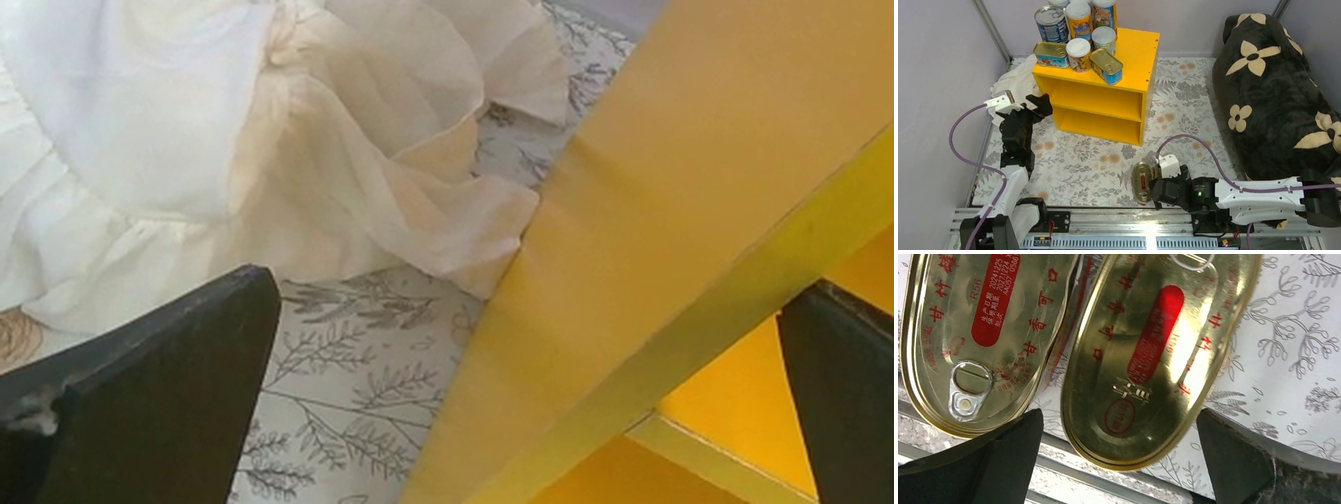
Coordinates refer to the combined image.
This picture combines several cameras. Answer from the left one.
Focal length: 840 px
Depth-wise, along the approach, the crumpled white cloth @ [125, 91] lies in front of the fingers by 0.125 metres.
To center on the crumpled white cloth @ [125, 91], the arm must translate left.
